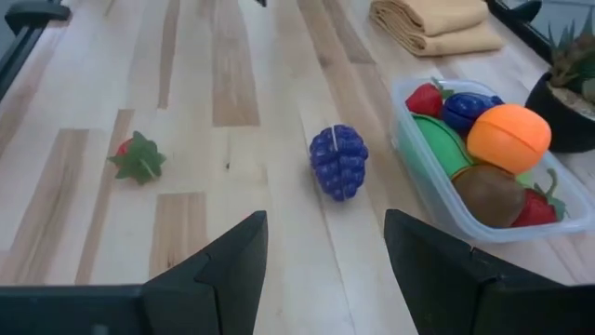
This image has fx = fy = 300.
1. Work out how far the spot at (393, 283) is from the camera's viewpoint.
about 22.7 cm
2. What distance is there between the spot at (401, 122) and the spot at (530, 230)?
about 12.9 cm
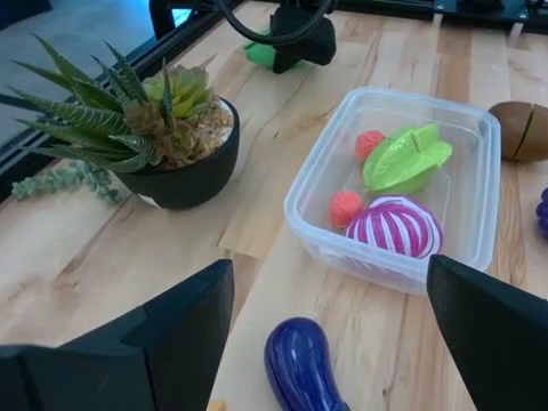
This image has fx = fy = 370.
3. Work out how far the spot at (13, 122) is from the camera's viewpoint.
about 188.0 cm
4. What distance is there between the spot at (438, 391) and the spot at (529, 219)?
about 16.2 cm
